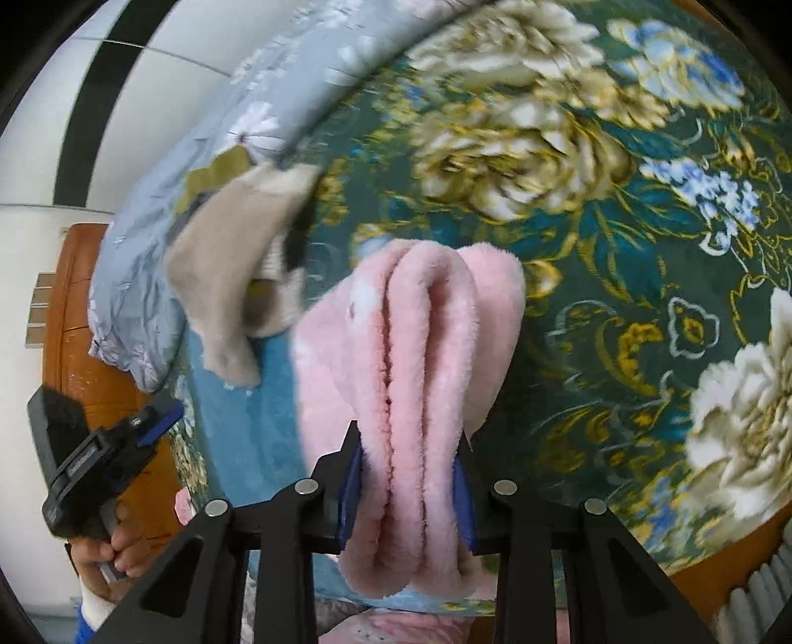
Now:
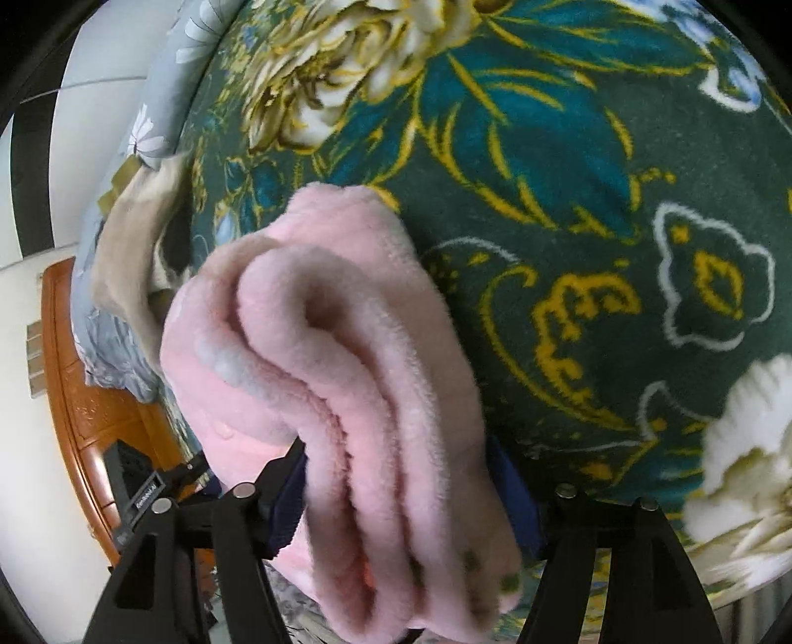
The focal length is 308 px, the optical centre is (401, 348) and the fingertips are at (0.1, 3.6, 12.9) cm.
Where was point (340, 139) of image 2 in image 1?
[523, 226]
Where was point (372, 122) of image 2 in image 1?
[547, 224]
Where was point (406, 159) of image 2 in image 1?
[567, 253]
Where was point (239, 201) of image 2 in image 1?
[404, 231]
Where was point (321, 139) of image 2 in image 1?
[506, 218]
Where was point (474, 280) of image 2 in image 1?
[596, 320]
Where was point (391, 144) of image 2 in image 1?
[558, 242]
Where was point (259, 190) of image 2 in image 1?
[436, 231]
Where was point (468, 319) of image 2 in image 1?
[591, 338]
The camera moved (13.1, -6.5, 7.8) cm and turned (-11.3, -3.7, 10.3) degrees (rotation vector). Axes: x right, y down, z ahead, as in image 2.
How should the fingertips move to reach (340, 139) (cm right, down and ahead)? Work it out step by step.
Same point in image 1: (523, 226)
Lens distortion: too large to triangulate
Depth ≈ 13.1 cm
Right of the camera ≈ -3.2 cm
Down from the camera ≈ -10.9 cm
From the fingertips = (right, down, depth) - fingertips = (-3.2, -10.9, 13.1) - (0.1, 3.6, 12.9) = (-3.3, -14.5, 0.2) cm
Between the fingers? no
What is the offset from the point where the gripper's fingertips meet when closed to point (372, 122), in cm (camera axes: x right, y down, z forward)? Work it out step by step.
Same point in image 1: (547, 224)
Lens distortion: too large to triangulate
Depth ≈ 11.7 cm
Right of the camera ≈ -1.4 cm
Down from the camera ≈ -10.8 cm
From the fingertips = (right, down, depth) - fingertips = (-1.4, -10.8, 11.7) - (0.1, 3.6, 12.9) = (-1.5, -14.4, -1.2) cm
Between the fingers? no
